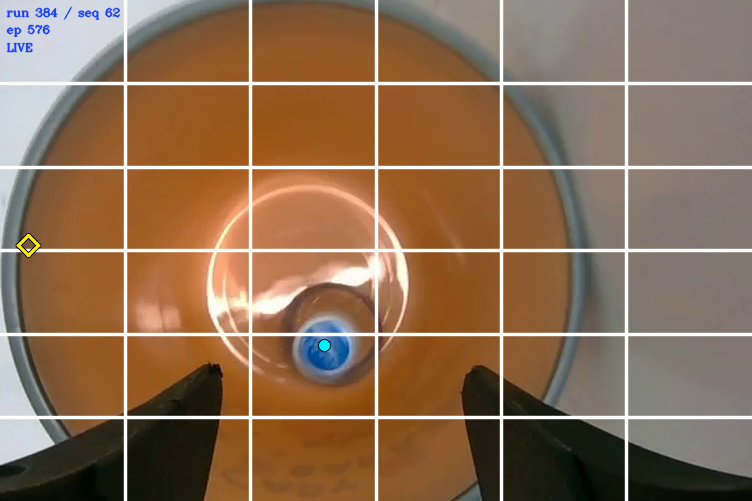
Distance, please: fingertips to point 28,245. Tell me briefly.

The separation between the fingertips and point 28,245 measures 14.4 cm.

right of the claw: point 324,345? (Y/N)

N

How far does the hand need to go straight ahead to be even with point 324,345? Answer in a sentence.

Moving straight along its axis, the tool tip reaches the level of point 324,345 after 17.7 cm.

